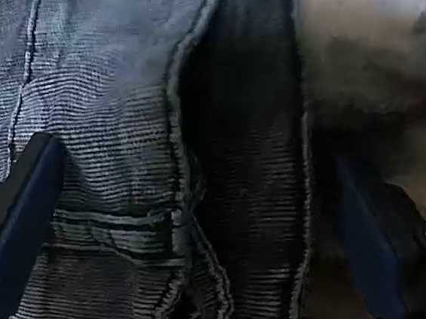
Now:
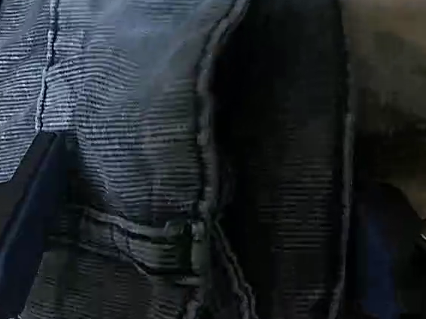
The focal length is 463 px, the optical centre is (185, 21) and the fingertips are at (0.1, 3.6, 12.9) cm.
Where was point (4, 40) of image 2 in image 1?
out of view
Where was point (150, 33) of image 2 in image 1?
[120, 50]
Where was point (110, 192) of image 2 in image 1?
[90, 191]
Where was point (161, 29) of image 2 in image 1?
[130, 46]
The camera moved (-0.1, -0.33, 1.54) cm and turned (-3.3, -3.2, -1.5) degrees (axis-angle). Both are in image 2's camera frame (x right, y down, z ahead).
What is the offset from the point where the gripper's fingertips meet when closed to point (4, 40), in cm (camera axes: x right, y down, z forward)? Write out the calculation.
In image 1: out of view, so can't triangulate
Depth by eye ≈ 14.1 cm
Right of the camera ≈ -5.9 cm
Down from the camera ≈ 0.6 cm
Offset = (right, down, depth) − fingertips = (-5.9, 0.6, 14.1) − (0.1, 3.6, 12.9) = (-6.0, -3.0, 1.2) cm
Between the fingers? no
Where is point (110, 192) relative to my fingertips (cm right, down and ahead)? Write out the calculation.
In image 1: (90, 191)
Lens distortion: noticeable, but triangulation still works here
Without the rotation = (90, 191) rotated by (3.3, 3.2, 1.5) degrees = (114, 158)
Disparity in y = 158 − 192 = -34 px
Pixels from centre = 158 − 21 = 137 px
Depth = (focal length × move down − pixels from centre × move ahead) ÷ disparity = (463 × (-0.33) − 137 × 1.54) ÷ (-34) = (-152.79 − 210.98) ÷ (-34) = -363.77 ÷ (-34) = 10.7 cm
Right of the camera ≈ -1.8 cm
Down from the camera ≈ 4.2 cm
Offset = (right, down, depth) − fingertips = (-1.8, 4.2, 10.7) − (0.1, 3.6, 12.9) = (-1.9, 0.6, -2.2) cm
Between the fingers? yes
